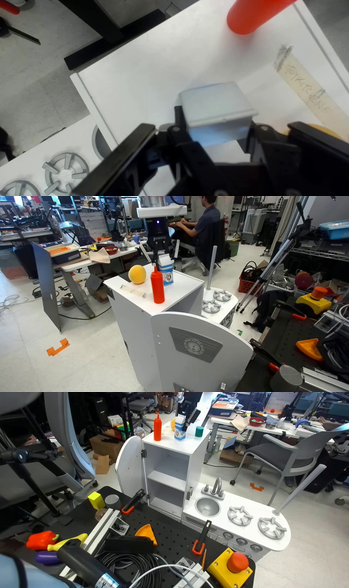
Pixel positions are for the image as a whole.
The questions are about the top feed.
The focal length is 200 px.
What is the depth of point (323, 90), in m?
0.207
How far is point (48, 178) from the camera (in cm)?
60.1
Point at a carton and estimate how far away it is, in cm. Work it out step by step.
Position in the image: (218, 106)
Edges: (185, 120), (251, 105)
Size in pixels = √((251 − 185)² + (120 − 105)²) = 68 px
True size ≈ 4.5 cm
Depth = focal length × true size / size in pixels = 200 × 4.5 / 68 = 13.2 cm
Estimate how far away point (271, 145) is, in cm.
10.2
